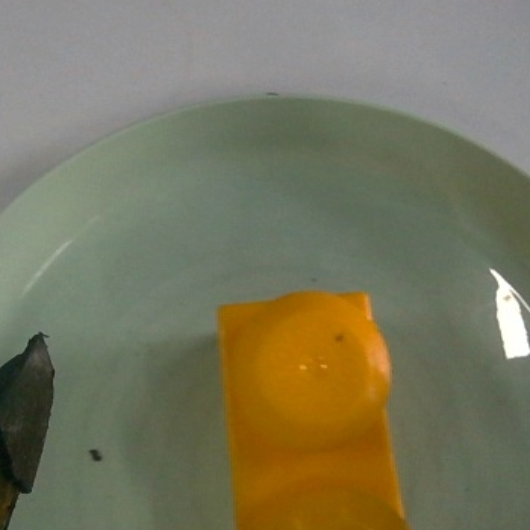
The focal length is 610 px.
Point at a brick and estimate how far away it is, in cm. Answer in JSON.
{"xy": [314, 455], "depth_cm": 10.0}
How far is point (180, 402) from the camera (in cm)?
14.7
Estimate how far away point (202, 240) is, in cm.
16.1
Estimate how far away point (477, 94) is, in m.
0.185
